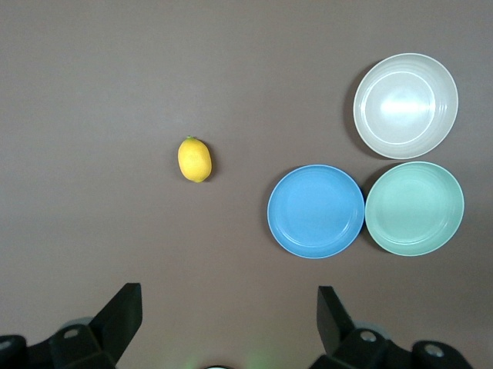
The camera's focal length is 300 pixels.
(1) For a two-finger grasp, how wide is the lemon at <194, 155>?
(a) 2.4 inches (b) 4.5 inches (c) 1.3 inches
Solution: (a) 2.4 inches
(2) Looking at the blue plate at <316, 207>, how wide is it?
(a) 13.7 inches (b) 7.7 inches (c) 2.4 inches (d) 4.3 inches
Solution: (b) 7.7 inches
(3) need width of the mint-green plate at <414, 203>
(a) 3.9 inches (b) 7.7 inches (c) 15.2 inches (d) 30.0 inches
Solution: (b) 7.7 inches
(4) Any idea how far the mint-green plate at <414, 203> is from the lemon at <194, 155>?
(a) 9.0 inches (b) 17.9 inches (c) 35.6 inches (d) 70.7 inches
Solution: (b) 17.9 inches
